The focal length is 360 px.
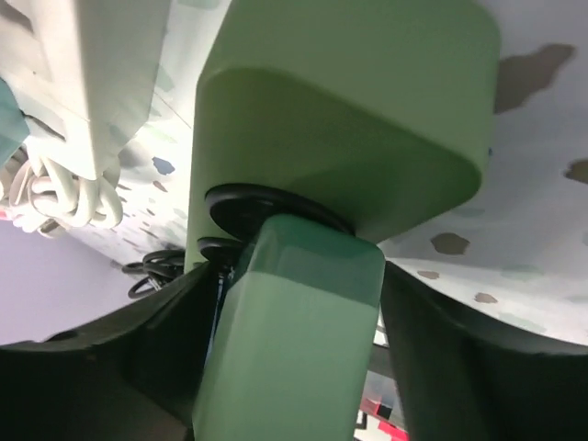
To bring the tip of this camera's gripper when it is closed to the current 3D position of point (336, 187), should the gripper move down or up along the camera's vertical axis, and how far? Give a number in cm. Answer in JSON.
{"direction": "up", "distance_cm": 2.6}

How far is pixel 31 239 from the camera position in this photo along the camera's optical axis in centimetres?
61.7

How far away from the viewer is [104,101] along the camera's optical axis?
3.63 inches

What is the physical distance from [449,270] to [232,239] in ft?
0.28

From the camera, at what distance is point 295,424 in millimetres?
77

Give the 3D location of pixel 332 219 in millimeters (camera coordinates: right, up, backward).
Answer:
(7, 2, -86)

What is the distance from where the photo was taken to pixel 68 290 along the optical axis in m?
0.66

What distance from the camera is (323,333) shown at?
3.15 inches

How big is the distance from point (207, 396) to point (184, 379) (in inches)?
1.15

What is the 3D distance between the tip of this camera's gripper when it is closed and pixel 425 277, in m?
0.06

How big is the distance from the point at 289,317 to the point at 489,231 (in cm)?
6.8

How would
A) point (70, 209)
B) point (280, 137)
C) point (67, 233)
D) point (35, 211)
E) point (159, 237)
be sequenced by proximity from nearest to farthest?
point (280, 137)
point (70, 209)
point (35, 211)
point (159, 237)
point (67, 233)

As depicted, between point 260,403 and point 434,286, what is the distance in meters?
0.11

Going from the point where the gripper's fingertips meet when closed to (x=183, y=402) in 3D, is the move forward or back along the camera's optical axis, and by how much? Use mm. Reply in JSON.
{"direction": "back", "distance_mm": 42}

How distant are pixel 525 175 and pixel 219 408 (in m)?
0.09

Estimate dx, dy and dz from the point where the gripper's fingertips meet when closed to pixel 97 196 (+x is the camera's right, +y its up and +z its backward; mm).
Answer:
(-91, 32, -14)

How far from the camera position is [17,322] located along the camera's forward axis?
610 mm

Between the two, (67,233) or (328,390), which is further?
(67,233)

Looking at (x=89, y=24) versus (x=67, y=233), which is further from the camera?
(x=67, y=233)

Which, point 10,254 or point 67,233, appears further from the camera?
point 67,233

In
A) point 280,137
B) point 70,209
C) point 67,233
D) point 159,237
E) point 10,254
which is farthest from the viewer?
point 67,233

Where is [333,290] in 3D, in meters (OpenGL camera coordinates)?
(0.007, -0.015, -0.083)

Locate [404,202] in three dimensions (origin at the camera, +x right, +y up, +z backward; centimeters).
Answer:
(2.1, 0.5, -7.3)

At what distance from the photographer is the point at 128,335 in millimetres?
75

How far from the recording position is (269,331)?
0.08 meters

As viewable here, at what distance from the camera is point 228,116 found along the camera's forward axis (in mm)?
60

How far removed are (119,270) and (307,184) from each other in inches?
29.98
